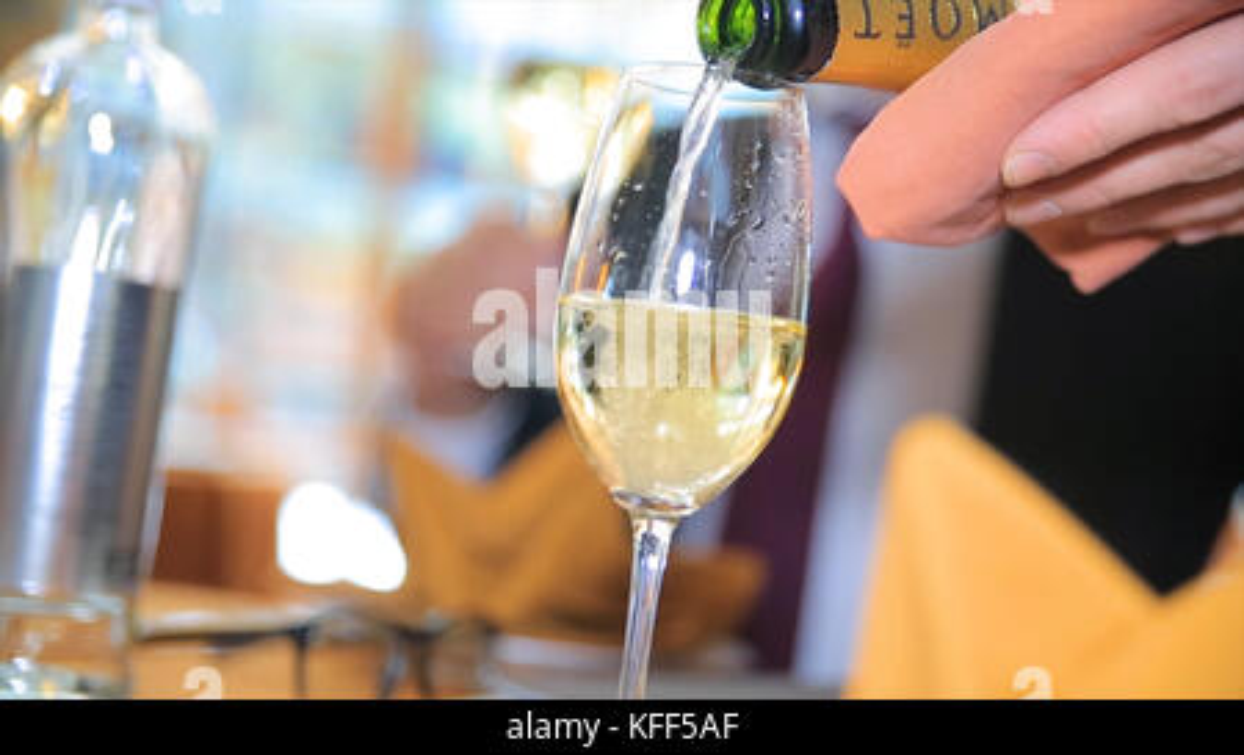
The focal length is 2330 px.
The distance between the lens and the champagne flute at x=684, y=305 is 48.8 cm.
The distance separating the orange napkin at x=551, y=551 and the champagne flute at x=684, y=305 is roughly 69.5 cm.
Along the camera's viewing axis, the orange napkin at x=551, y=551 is 117.3 cm out.
